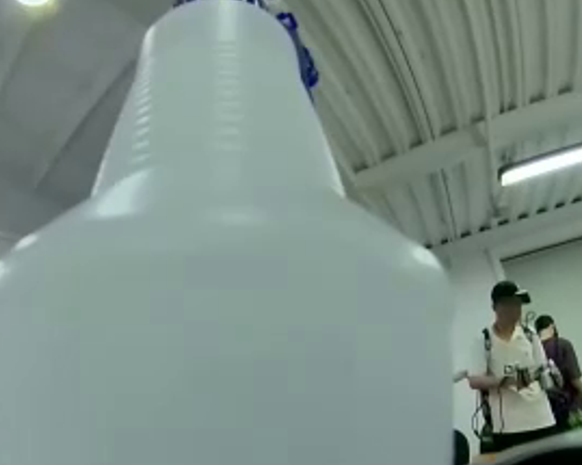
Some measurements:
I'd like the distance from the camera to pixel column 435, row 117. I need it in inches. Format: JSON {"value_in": 92.6}
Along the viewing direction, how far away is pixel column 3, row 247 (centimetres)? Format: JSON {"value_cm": 489.4}
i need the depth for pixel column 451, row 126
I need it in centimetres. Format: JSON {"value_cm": 246.1}
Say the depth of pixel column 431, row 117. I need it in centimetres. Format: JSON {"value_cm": 235.1}
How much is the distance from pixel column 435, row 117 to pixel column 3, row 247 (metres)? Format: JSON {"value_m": 6.854}
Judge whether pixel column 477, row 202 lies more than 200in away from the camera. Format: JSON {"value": false}
